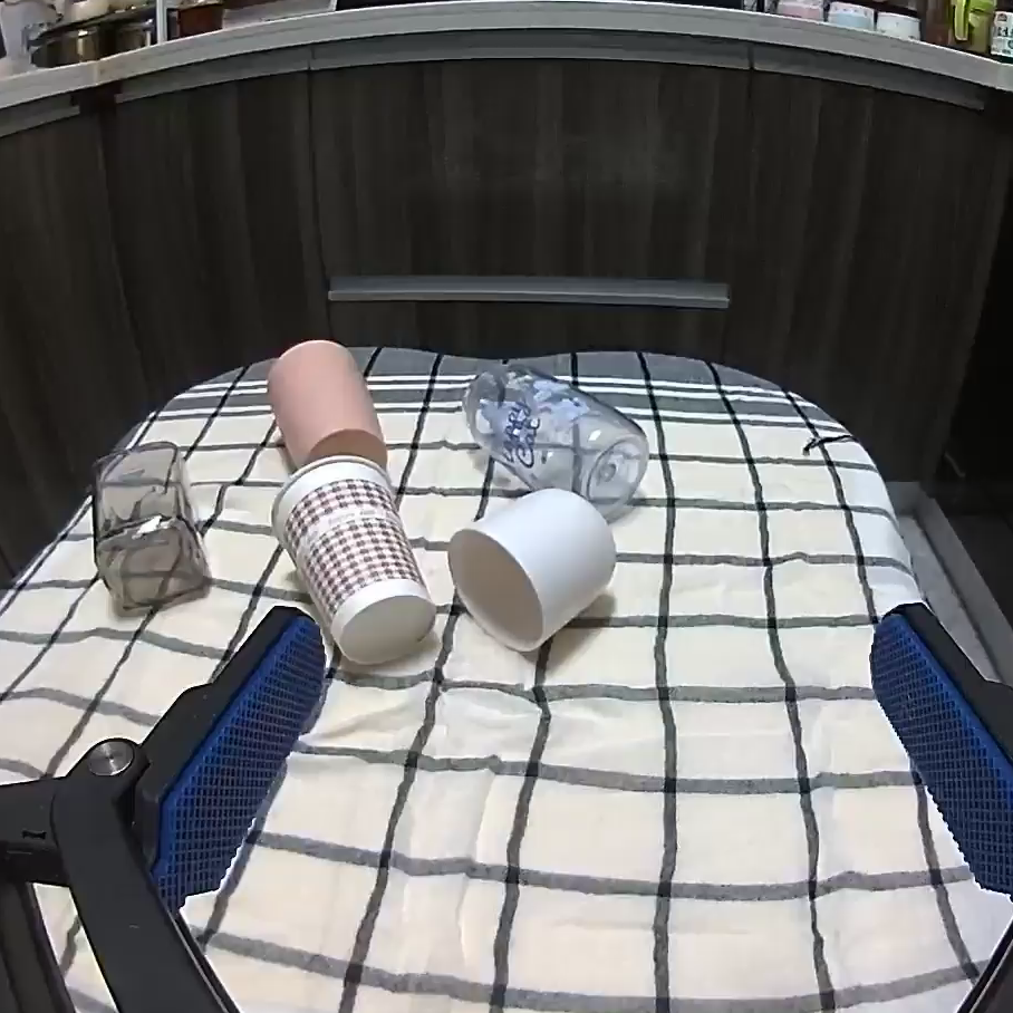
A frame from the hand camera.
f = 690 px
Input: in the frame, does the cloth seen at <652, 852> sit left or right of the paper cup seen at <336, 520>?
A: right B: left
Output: A
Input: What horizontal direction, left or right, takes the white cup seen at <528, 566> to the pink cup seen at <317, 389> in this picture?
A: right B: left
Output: B
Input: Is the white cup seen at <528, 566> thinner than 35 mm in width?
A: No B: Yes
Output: A
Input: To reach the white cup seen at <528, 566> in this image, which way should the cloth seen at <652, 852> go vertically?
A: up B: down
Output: A
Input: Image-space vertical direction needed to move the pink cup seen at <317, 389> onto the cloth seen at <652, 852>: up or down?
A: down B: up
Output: A
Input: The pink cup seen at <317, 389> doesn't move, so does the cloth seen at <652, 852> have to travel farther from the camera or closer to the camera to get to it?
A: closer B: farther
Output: B
